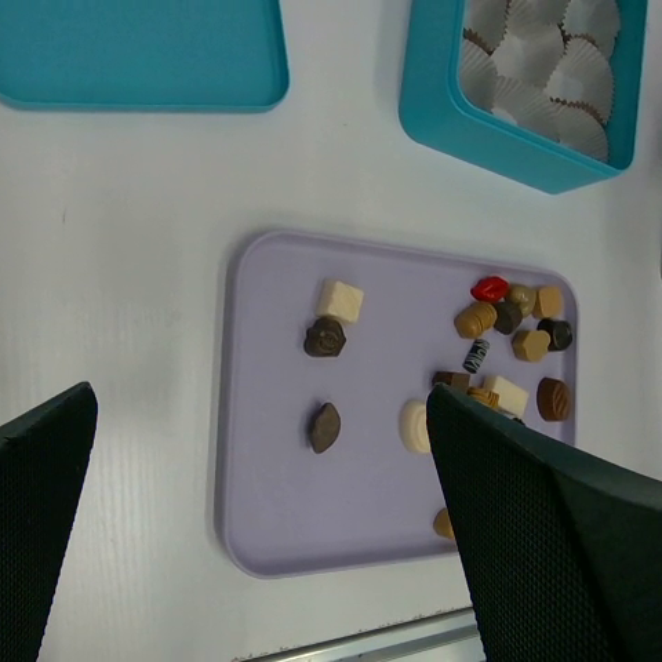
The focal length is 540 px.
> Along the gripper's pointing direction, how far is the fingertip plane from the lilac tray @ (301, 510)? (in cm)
About 5.6 centimeters.
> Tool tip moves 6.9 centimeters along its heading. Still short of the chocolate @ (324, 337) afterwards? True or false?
true
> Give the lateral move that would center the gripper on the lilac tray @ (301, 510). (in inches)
For the lilac tray @ (301, 510): 0.9 inches right.
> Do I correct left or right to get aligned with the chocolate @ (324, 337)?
Right for the chocolate @ (324, 337).
